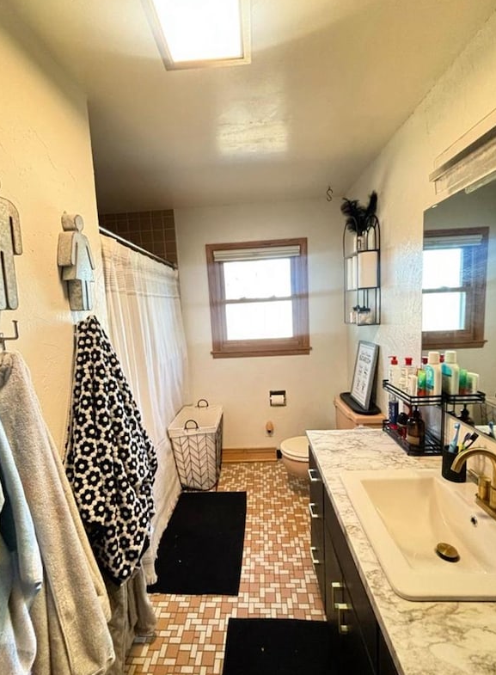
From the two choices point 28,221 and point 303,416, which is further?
point 303,416

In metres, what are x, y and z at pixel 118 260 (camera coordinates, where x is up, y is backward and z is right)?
(0.41, -1.72, -0.70)

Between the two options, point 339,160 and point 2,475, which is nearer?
point 2,475

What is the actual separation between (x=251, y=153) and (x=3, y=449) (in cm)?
194

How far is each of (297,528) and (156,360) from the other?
148 centimetres

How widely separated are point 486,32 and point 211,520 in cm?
275

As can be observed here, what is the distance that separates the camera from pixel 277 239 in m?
2.93

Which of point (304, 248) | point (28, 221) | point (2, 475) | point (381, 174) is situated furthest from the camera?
point (304, 248)

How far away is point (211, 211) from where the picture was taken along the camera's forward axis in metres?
2.92

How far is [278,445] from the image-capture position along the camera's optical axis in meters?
3.11

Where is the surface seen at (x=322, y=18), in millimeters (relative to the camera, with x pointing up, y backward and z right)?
(1019, -1044, 238)

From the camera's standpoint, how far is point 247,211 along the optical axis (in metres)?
2.91

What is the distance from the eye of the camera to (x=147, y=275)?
7.20 ft

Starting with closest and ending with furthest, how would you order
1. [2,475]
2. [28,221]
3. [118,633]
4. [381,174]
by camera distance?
[2,475]
[28,221]
[118,633]
[381,174]

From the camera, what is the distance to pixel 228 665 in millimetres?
1311

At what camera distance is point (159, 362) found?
2312 mm

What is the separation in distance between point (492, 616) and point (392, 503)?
19.5 inches

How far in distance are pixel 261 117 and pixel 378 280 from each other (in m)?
1.18

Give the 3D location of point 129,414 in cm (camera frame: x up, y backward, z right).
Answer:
(-30, -124, -46)

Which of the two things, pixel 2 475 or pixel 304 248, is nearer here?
pixel 2 475

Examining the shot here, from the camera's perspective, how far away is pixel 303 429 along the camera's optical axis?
3110mm

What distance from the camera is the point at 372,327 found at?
2.29 metres

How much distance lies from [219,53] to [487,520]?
168 centimetres
